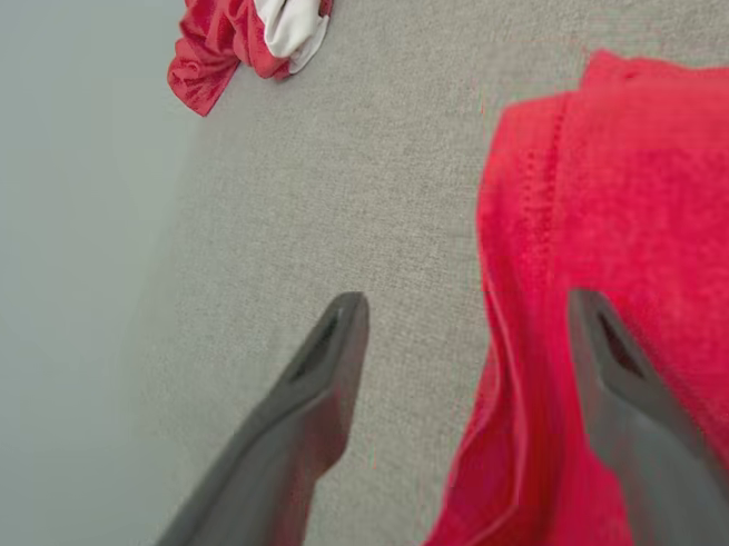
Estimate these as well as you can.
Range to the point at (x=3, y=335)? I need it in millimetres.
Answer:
Approx. 681 mm
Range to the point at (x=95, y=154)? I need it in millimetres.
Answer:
Approx. 728 mm
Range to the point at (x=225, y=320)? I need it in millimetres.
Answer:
Approx. 327 mm
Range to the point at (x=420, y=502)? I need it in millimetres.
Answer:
Approx. 167 mm
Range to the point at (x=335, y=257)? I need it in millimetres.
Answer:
Approx. 249 mm
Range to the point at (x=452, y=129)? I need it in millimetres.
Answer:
Approx. 208 mm
